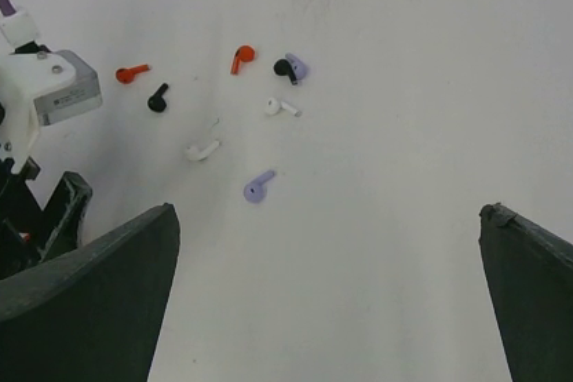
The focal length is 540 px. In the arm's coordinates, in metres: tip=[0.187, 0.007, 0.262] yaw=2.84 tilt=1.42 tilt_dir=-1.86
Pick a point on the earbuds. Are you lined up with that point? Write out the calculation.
Earbuds: at (258, 188)
Going straight down, the gripper lands at: (362, 368)
Offset right in the image ≈ -0.080 m
Offset up in the image ≈ 0.139 m
Image right, in the arm's axes = (cos(yaw), sin(yaw)) = (cos(2.84), sin(2.84)) = (-0.955, 0.297)
Image up, in the arm's axes = (-sin(yaw), cos(yaw)) = (-0.297, -0.955)
Move = offset right × image right + offset up × image up = -0.080 × (-0.955, 0.297) + 0.139 × (-0.297, -0.955) = (0.035, -0.157) m
Target = tip + move = (0.187, 0.007) + (0.035, -0.157) = (0.222, -0.150) m
Length of the move = √(0.035² + (-0.157)²) = 0.161 m
Lined up (within 0.02 m)? 0.161 ≥ 0.02, so no
